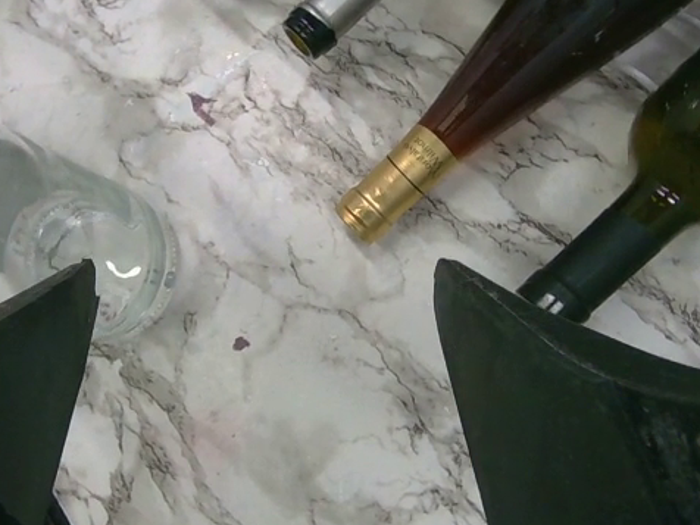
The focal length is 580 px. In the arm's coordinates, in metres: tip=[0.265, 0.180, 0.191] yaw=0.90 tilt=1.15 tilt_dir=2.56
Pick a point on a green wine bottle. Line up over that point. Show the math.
Green wine bottle: pixel (690, 134)
Going straight down, the gripper lands at: (341, 321)
Offset right in the image ~ 0.160 m
Offset up in the image ~ 0.069 m
Image right, in the arm's axes = (cos(yaw), sin(yaw)) = (cos(0.90), sin(0.90)) = (0.622, 0.783)
Image up, in the arm's axes = (-sin(yaw), cos(yaw)) = (-0.783, 0.622)
Move = offset right * image right + offset up * image up = 0.160 * (0.622, 0.783) + 0.069 * (-0.783, 0.622) = (0.045, 0.168) m
New position = tip + move = (0.265, 0.180) + (0.045, 0.168) = (0.310, 0.348) m
Length of the move = sqrt(0.045**2 + 0.168**2) = 0.174 m
Lined up before the move (within 0.02 m)? 0.174 >= 0.02, so no
